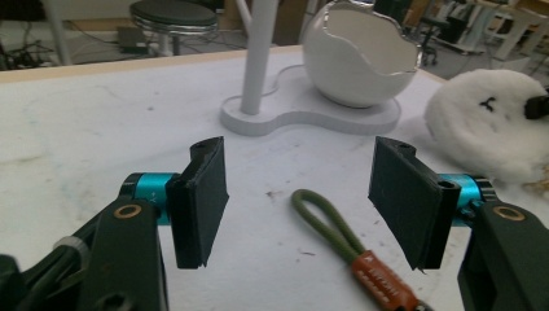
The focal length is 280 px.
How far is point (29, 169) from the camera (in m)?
0.195
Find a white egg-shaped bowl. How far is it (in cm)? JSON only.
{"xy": [360, 56], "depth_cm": 27.9}
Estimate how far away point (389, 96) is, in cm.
31.8
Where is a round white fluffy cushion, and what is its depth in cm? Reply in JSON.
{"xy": [483, 131], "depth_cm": 30.3}
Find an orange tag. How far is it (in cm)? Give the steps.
Position in the image: (390, 289)
Edge pixels: (374, 294), (394, 274)
Size in the image = sqrt((394 - 374)**2 + (294 - 274)**2) = 28 px
True size ~ 1.7 cm
Depth = focal length * true size / size in the image = 280 * 1.7 / 28 = 17.0 cm
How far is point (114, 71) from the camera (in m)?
0.330
